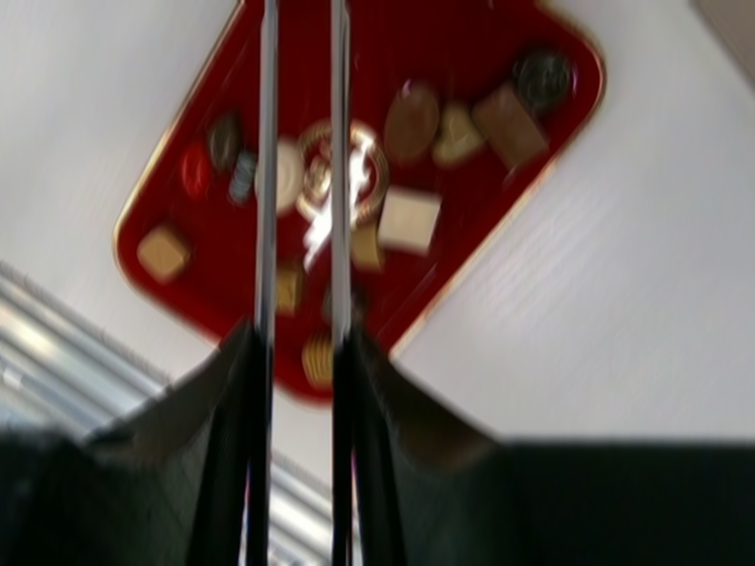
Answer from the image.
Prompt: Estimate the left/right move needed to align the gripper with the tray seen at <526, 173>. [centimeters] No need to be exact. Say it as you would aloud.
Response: right: eleven centimetres

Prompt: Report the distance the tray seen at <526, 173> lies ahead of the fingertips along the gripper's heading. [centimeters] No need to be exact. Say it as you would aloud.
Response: thirteen centimetres

